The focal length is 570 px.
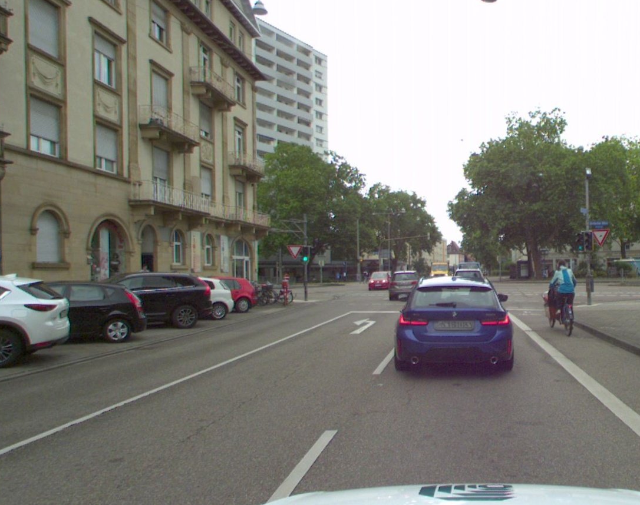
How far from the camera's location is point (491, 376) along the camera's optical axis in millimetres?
7711

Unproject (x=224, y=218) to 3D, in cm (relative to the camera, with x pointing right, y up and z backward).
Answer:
(-515, 197, -3635)

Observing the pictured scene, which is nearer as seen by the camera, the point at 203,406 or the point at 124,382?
the point at 203,406

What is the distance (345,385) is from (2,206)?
1669 centimetres

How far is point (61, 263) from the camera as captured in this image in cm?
2350

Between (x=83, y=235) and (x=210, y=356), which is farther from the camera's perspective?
(x=83, y=235)

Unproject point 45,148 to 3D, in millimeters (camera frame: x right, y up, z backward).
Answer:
(-9274, 3638, -23451)

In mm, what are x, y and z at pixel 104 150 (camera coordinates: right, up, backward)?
(-8378, 4152, -26617)

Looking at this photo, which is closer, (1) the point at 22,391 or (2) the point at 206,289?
(1) the point at 22,391

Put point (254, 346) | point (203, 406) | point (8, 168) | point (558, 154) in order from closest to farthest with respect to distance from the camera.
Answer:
point (203, 406), point (254, 346), point (8, 168), point (558, 154)

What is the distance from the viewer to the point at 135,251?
91.7ft

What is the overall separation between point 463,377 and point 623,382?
218 cm

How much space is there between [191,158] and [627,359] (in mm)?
28490

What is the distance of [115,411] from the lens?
7.44 meters

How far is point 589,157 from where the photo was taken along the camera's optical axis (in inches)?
2311

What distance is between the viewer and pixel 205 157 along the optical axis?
35343 millimetres

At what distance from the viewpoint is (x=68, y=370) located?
1174 cm

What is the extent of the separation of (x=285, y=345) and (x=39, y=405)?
5505 mm

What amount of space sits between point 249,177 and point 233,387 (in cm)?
3371

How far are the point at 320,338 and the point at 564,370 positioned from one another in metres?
7.09

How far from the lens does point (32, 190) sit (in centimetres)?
2221

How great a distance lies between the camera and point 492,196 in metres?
66.4

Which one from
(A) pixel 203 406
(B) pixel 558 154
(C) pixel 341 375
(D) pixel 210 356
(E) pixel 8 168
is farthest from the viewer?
(B) pixel 558 154
